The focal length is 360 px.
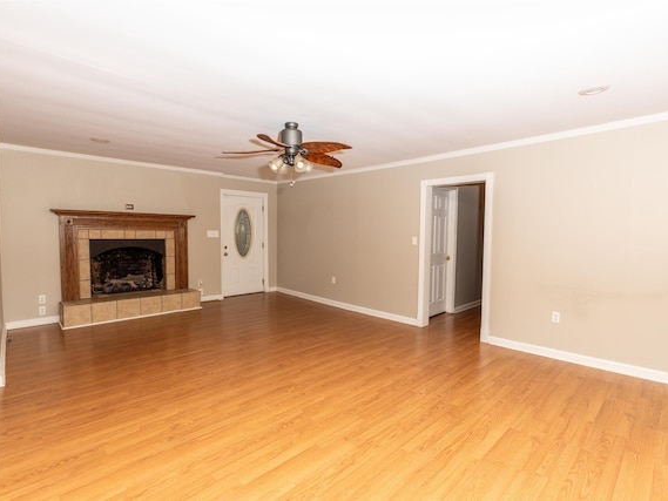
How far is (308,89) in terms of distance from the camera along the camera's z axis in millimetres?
2687

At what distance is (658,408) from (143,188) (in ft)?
22.3

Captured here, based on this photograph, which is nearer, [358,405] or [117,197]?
[358,405]

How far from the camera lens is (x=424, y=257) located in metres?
5.21

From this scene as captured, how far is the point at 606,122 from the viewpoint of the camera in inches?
137

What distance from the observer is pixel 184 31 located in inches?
76.3

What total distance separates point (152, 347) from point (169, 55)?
3233mm

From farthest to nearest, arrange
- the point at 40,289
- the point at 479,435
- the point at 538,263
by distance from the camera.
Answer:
the point at 40,289, the point at 538,263, the point at 479,435

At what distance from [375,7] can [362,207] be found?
4287 millimetres

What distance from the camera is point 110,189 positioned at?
5538 mm

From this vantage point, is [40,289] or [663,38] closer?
[663,38]

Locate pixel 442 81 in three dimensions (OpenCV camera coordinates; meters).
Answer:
(0.76, -1.19, 2.54)

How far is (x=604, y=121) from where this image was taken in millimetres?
3453

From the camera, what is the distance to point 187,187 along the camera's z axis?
20.7 feet

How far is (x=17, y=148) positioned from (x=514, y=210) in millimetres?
6402

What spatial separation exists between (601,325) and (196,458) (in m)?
3.89

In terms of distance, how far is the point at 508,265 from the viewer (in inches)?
169

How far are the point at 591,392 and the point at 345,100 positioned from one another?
10.7 ft

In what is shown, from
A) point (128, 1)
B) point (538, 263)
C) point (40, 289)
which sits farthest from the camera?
point (40, 289)

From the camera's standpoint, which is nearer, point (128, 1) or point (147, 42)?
point (128, 1)

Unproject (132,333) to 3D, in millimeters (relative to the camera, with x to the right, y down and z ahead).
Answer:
(-2625, 1084, 4672)

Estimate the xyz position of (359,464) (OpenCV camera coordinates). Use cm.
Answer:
(16, 129, 217)

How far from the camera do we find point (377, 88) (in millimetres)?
2676
